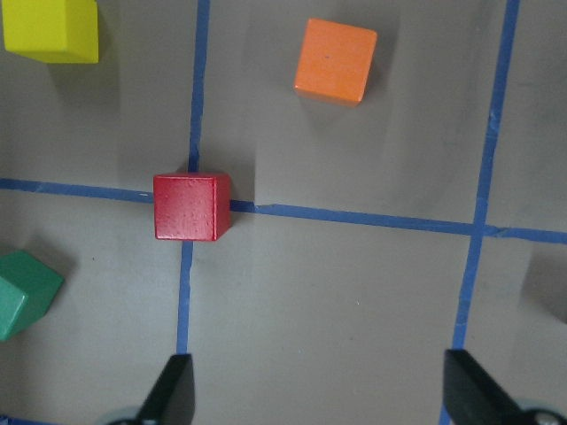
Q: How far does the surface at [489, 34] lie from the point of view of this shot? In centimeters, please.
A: 32.1 cm
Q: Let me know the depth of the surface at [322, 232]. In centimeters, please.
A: 35.5 cm
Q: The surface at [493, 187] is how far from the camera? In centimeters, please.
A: 33.9 cm
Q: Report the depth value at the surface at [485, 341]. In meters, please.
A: 0.360 m
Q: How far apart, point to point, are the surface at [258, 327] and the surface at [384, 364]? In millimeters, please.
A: 118 mm
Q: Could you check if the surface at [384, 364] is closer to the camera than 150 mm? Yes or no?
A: no
